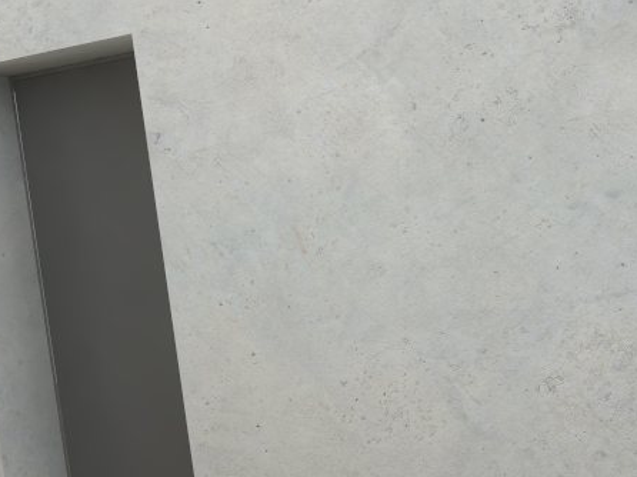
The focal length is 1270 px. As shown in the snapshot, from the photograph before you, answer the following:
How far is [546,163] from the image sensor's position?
3.92 metres

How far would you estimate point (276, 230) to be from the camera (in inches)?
174

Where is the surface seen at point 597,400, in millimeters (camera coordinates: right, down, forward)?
(872, 507, 3891)

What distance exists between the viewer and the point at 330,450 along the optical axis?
4377 mm

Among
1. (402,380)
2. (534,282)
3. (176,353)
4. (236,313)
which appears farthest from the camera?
(176,353)

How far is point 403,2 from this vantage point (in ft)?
13.5

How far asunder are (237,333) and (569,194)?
1.32 metres

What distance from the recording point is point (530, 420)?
13.1ft

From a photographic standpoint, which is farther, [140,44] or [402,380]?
[140,44]

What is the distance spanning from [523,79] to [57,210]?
7.31 feet

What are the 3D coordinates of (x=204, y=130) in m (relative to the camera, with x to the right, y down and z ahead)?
(-0.39, -0.38, 4.52)

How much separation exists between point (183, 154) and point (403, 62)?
92cm

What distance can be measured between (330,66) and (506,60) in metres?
0.63

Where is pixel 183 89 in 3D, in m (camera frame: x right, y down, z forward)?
(-0.47, -0.53, 4.55)

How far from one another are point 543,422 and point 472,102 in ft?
3.43

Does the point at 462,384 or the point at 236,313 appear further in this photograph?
the point at 236,313

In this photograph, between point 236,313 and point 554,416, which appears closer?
point 554,416

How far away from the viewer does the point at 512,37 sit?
3.94 meters

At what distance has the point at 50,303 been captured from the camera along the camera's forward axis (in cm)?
538

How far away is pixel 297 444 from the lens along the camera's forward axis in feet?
14.6

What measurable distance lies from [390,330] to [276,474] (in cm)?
71

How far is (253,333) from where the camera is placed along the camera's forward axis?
14.7ft

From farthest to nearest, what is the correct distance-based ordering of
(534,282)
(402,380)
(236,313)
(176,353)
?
(176,353) > (236,313) > (402,380) > (534,282)
